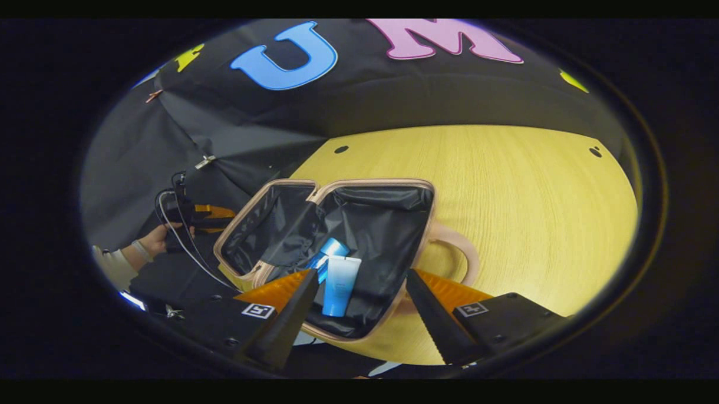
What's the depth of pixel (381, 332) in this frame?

7.2 inches

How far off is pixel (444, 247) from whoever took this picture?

9.6 inches

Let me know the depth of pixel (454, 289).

3.7 inches

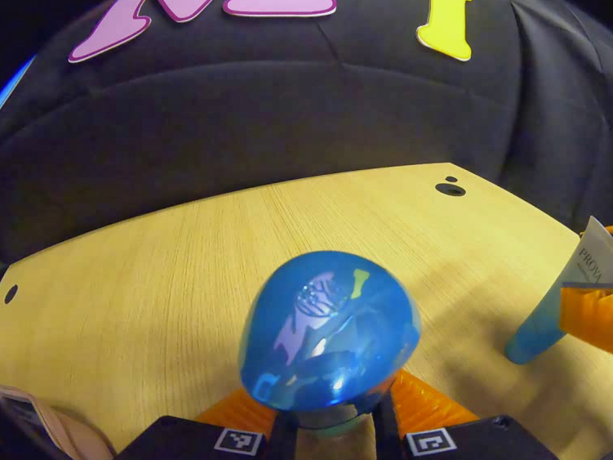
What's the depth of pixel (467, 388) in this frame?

5.0 inches

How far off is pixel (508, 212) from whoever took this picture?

13.5 inches

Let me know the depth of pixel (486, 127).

19.2 inches

